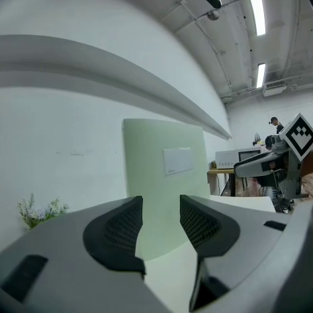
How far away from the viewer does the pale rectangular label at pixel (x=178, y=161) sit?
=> 22.6cm
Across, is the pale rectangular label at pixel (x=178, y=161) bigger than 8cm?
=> No
